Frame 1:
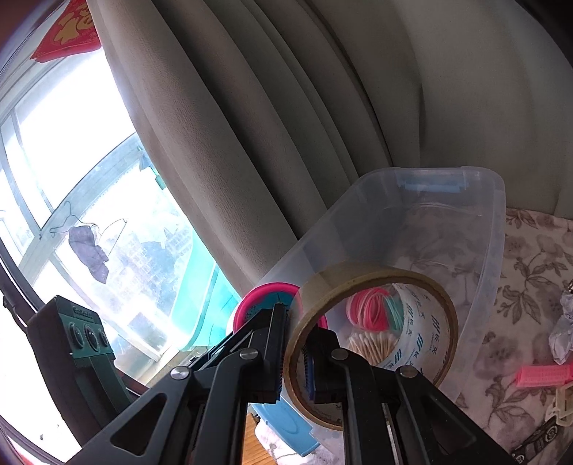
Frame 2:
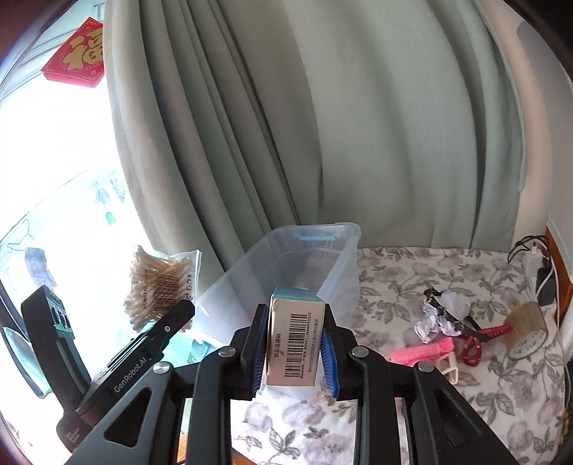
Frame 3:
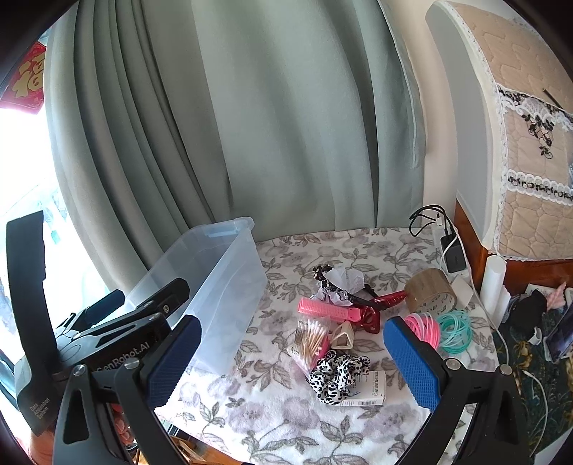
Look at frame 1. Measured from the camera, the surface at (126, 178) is 999 mm away.
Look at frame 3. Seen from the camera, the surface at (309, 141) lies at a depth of 458 mm.
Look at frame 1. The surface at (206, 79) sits 193 mm from the camera.
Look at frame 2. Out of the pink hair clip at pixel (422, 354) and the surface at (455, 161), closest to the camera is the pink hair clip at pixel (422, 354).
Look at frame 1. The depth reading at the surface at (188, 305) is 1010 mm.
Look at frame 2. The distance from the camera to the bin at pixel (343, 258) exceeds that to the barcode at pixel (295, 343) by 211 mm.
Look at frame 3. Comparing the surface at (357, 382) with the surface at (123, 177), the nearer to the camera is the surface at (357, 382).
